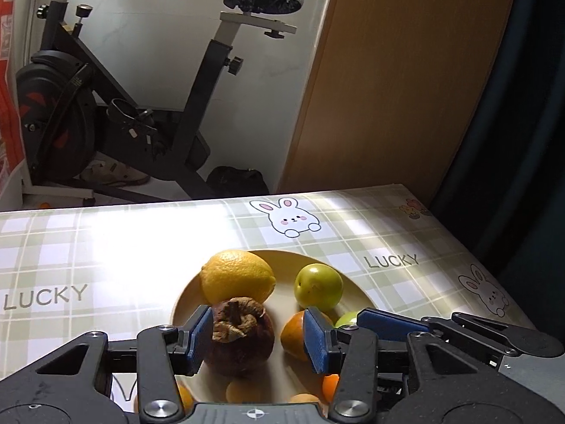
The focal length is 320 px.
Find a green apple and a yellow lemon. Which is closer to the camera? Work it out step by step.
Green apple: pixel (319, 283), depth ≈ 28.7 cm
Yellow lemon: pixel (235, 273), depth ≈ 25.9 cm
Depths: 25.9 < 28.7
Closer to the camera: yellow lemon
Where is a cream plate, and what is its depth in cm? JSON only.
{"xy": [283, 377], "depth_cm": 24.9}
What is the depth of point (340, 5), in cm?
40.2
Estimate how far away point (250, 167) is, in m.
1.300
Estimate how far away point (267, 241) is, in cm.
38.2
